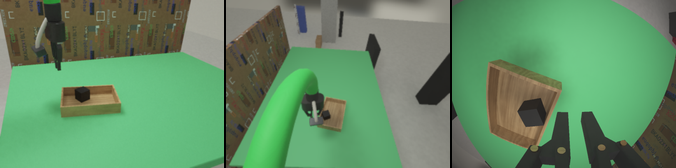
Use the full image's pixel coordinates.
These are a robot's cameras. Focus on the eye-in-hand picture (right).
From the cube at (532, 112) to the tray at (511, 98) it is 3.0 in.
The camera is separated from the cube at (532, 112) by 6.6 in.
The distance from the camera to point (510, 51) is 6.7 in.
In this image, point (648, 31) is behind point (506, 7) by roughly 0.8 in.
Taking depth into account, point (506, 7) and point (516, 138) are 13.0 in apart.
